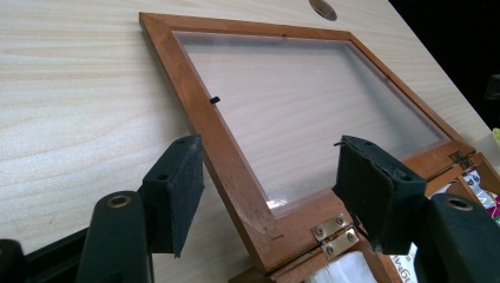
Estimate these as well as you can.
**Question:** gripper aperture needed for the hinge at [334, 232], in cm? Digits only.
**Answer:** 1.6

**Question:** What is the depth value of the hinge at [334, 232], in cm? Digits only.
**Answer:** 12.8

